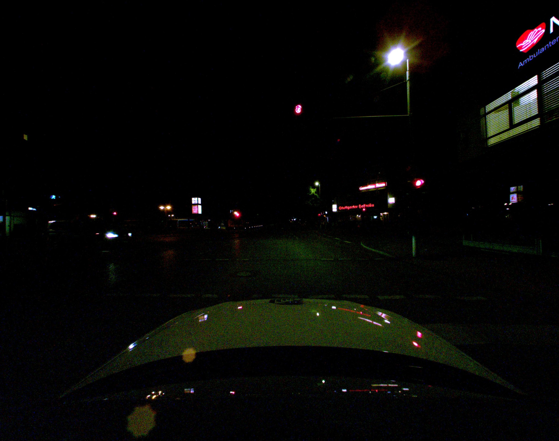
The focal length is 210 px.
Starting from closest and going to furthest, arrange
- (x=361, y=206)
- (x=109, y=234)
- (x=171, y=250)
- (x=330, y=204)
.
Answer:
(x=171, y=250) < (x=109, y=234) < (x=361, y=206) < (x=330, y=204)

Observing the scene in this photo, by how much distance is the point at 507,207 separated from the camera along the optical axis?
13.6 m

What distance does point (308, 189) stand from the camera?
38078mm

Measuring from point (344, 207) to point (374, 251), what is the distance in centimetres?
3011

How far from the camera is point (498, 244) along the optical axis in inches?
341

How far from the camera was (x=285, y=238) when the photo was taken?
765 inches

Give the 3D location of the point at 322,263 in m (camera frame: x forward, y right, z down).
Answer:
(7.40, 1.38, 1.54)

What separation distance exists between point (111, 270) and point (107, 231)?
29.0 feet

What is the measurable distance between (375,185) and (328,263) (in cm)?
3081

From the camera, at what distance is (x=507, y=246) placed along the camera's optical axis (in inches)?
329

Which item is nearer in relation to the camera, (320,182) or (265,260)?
(265,260)

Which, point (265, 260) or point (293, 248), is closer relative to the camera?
point (265, 260)

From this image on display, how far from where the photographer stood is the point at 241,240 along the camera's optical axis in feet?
54.9

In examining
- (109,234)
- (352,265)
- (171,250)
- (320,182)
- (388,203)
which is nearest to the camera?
(352,265)

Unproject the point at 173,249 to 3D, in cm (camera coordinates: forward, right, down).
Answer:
(1246, -652, 180)

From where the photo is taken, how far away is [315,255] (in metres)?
9.22

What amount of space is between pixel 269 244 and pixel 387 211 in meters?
28.4

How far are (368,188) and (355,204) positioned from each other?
362 cm

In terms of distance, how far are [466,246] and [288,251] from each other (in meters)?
8.45

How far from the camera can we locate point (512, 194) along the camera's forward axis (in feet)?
44.0

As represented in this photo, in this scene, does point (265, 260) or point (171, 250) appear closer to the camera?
point (265, 260)

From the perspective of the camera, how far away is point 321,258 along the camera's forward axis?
8427 mm

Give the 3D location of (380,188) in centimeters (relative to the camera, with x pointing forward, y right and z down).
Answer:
(3391, 1568, -486)
